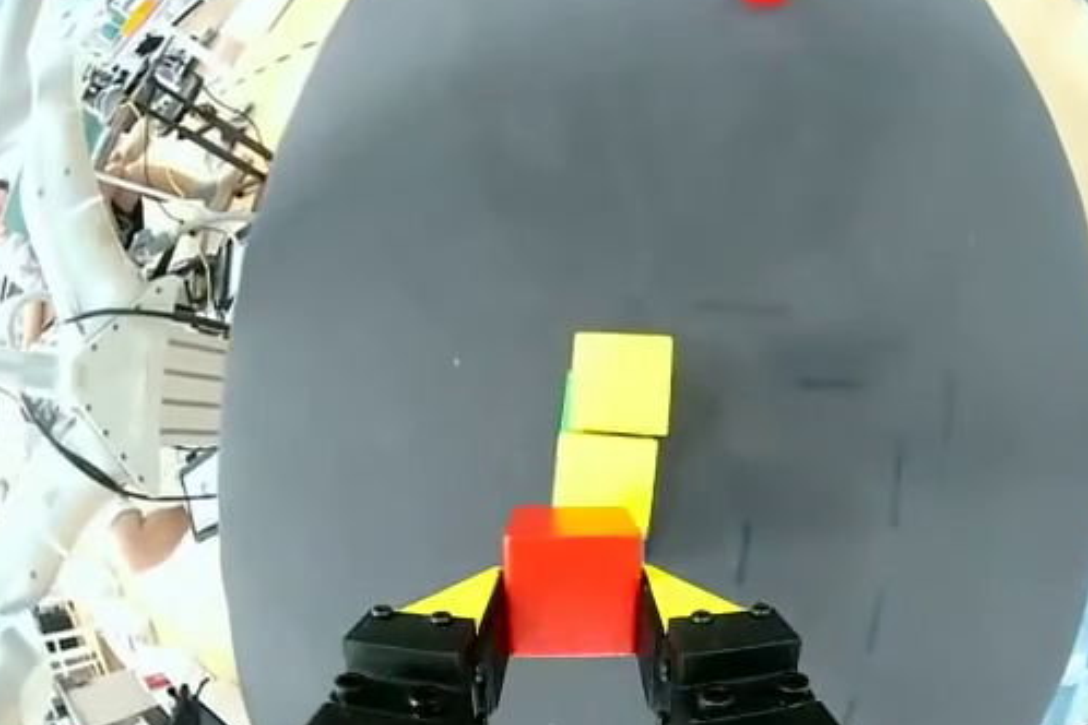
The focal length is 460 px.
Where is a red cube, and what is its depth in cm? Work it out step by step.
Location: (571, 562)
Opposite edges: (503, 581), (639, 581)
Span in the image = 639 - 503 = 136 px
Actual span ≈ 2.9 cm
Distance from the camera = focal length · actual span / span in the image = 460 · 2.9 / 136 = 9.8 cm
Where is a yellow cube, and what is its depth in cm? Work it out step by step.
Location: (621, 372)
Opposite edges: (571, 381), (672, 386)
Span in the image = √((672 - 571)² + (386 - 381)²) = 101 px
Actual span ≈ 3.1 cm
Distance from the camera = focal length · actual span / span in the image = 460 · 3.1 / 101 = 14.1 cm
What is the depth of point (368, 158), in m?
0.271
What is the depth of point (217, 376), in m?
0.504
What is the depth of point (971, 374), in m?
0.192
